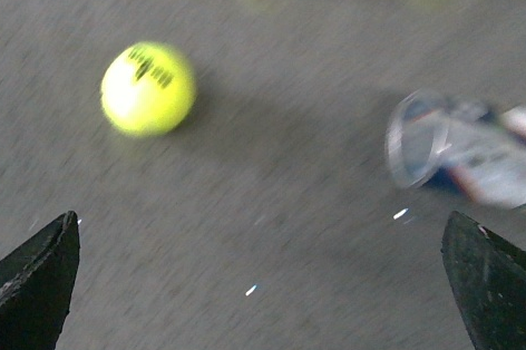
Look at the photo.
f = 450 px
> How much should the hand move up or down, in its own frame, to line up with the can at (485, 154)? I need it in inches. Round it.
It's 4 in down in the gripper's frame.
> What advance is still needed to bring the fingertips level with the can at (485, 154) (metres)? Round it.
Approx. 0.20 m.
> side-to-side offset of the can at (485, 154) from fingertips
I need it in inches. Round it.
8 in right, approximately.
